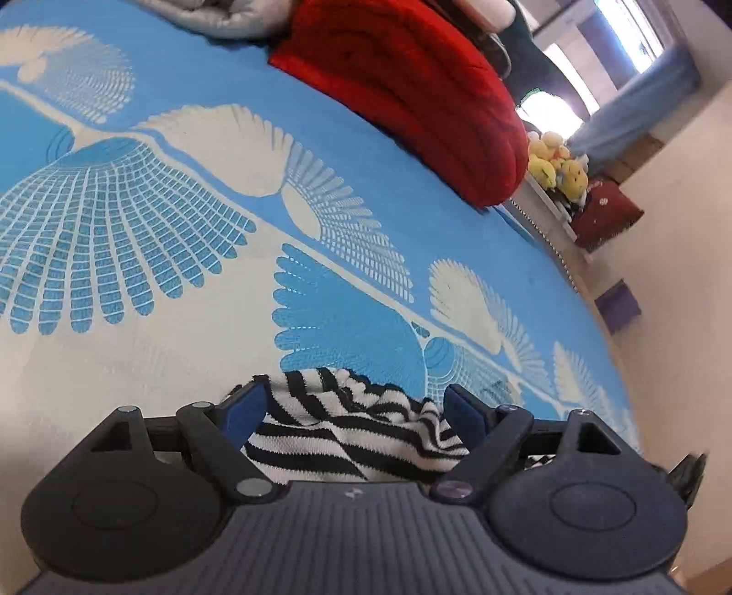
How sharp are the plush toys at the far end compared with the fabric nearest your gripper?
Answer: Blurrier than the nearby fabric
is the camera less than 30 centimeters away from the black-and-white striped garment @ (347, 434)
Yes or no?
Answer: Yes.
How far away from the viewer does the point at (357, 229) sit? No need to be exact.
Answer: Approximately 30 centimeters.
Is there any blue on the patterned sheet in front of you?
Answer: Yes, the patterned sheet has blue areas.
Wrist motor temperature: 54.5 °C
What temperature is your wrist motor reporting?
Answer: 54.5 °C
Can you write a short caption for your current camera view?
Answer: A black gripper reaches toward striped cloth lying on a patterned bed.
